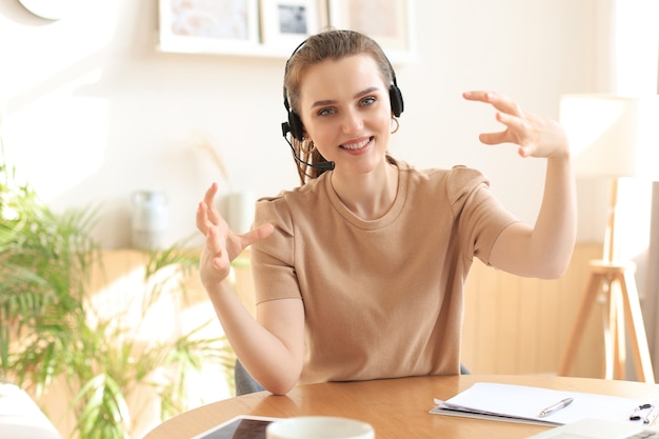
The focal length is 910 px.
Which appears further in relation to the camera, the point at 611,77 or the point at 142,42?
the point at 611,77

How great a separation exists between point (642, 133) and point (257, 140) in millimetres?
1507

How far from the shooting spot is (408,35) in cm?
390

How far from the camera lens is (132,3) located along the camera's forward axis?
3.50 metres

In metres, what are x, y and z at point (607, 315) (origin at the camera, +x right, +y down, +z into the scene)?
(1.13, 0.39, 3.68)

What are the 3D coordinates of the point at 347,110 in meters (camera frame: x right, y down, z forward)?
(0.04, -0.22, 1.81)

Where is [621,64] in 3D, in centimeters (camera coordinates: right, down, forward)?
(132, -70, 411)

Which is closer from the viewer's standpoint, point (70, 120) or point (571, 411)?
point (571, 411)

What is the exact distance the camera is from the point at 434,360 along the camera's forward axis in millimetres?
1927

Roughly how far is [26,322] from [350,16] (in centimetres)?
179

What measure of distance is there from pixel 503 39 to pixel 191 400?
2.14 metres

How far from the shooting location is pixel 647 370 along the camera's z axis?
354 centimetres

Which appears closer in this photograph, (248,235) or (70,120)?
(248,235)

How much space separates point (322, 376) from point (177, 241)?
1789 mm

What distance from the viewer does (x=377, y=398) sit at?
5.14 ft

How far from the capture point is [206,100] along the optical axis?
3639 mm

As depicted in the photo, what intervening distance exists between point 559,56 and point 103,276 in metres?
2.33

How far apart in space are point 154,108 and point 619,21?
2.14 meters

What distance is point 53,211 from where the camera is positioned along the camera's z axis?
11.2 ft

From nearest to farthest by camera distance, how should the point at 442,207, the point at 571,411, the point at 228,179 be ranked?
the point at 571,411 → the point at 442,207 → the point at 228,179

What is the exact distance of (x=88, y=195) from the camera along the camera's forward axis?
3463 mm

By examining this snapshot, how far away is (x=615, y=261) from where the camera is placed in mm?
3629

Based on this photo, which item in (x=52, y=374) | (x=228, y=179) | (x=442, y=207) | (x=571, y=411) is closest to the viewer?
(x=571, y=411)
